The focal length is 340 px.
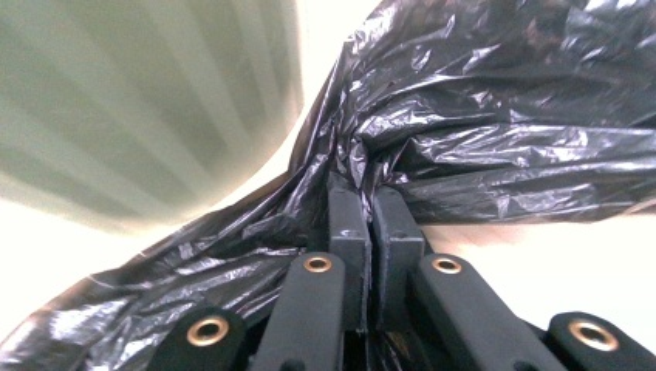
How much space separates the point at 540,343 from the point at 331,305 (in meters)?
0.033

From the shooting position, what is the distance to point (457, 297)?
0.061m

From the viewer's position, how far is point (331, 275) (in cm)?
6.7

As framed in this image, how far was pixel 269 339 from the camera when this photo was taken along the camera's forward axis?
52mm

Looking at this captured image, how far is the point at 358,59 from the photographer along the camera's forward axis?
13.1 centimetres

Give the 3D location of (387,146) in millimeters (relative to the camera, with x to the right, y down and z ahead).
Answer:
(21, -14, 116)

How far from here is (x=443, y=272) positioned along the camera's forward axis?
6.8 cm

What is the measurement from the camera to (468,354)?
0.164ft

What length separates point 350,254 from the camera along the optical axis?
0.079 meters

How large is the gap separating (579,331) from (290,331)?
4.9 centimetres

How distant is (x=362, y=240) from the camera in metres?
0.078

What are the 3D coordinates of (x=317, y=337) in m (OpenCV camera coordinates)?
(-0.002, 0.024, 0.052)

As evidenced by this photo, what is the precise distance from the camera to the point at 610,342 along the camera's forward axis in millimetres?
54

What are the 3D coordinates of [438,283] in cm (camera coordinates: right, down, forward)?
(2.1, 1.9, 6.5)
